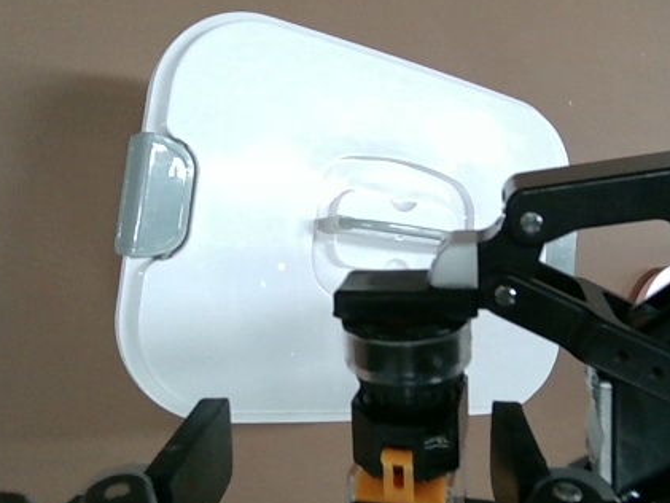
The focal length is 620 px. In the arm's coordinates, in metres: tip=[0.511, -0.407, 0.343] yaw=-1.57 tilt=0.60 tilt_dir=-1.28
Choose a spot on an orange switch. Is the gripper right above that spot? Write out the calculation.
Orange switch: at (400, 440)
Spot straight below the gripper: (359, 448)
Error right in the picture ≈ 0.006 m
Error up in the picture ≈ 0.004 m
Picture right, in the arm's axes = (cos(yaw), sin(yaw)) = (cos(-1.57), sin(-1.57)) = (0.001, -1.000)
Picture up, in the arm's axes = (-sin(yaw), cos(yaw)) = (1.000, 0.001)
Move = error right × picture right + error up × picture up = 0.006 × (0.001, -1.000) + 0.004 × (1.000, 0.001) = (0.004, -0.006) m
Target = tip + move = (0.511, -0.407) + (0.004, -0.006) = (0.515, -0.413) m
Length of the move = √(0.004² + (-0.006)²) = 0.007 m
Lined up (within 0.02 m)? 0.007 < 0.02, so yes
